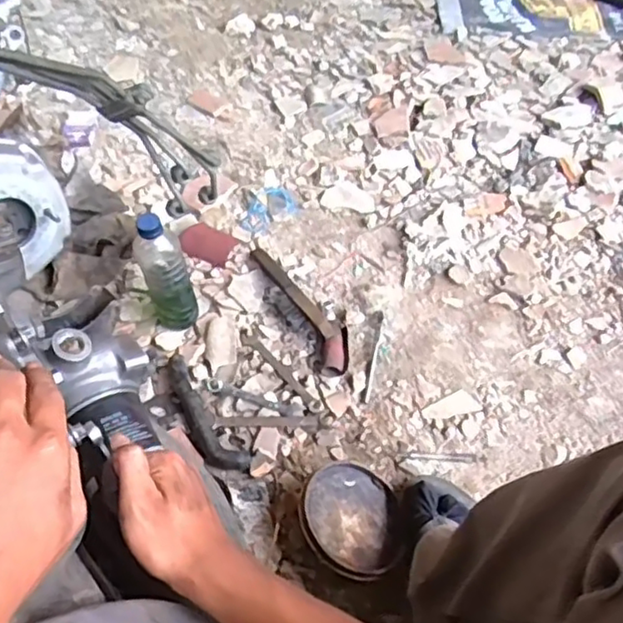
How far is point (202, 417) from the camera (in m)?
0.893
